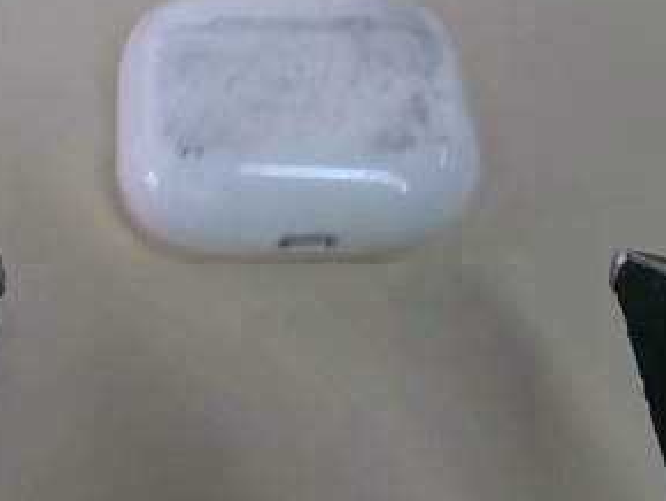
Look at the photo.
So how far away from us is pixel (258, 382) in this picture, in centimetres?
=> 11.7
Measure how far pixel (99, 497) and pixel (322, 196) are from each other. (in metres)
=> 0.050
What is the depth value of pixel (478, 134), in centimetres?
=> 14.4
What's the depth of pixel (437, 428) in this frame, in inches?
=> 4.6
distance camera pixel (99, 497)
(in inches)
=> 4.0
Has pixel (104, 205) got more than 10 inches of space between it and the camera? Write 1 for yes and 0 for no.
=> 0
